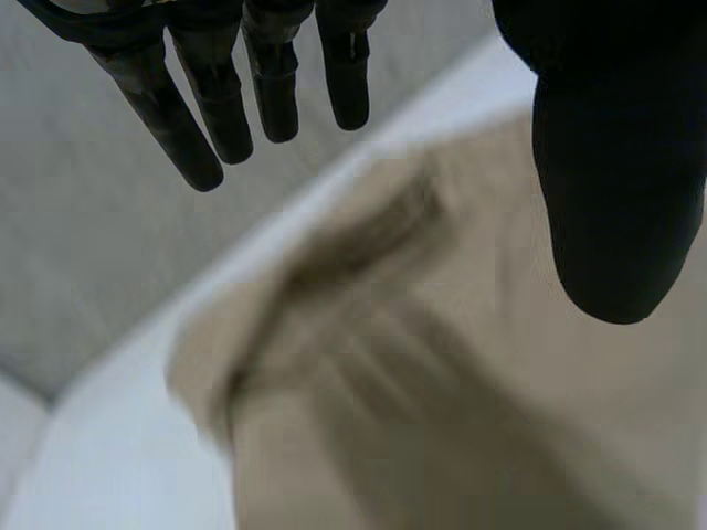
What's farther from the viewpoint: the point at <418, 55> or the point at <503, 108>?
The point at <418, 55>
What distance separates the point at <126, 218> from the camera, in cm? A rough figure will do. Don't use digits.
Sixty-four centimetres
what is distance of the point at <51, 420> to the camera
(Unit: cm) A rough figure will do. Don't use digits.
Sixty-three centimetres
